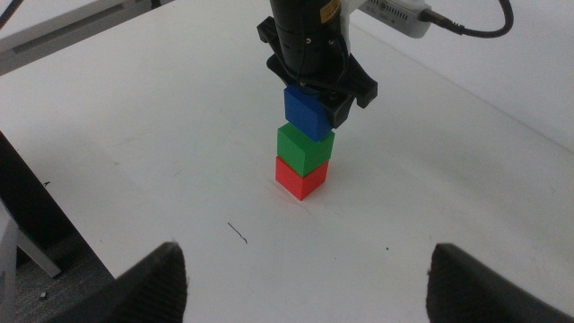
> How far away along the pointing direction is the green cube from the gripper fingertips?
33.7 centimetres
